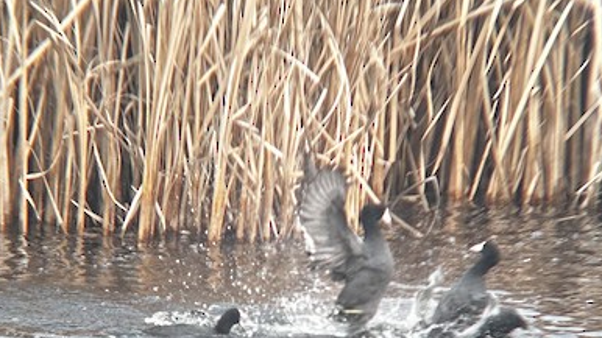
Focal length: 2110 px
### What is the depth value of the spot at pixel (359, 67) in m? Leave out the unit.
4.80

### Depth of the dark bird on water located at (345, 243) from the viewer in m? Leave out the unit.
4.61

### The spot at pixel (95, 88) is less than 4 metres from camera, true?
No

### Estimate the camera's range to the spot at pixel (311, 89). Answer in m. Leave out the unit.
4.80

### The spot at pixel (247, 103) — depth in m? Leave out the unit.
4.79

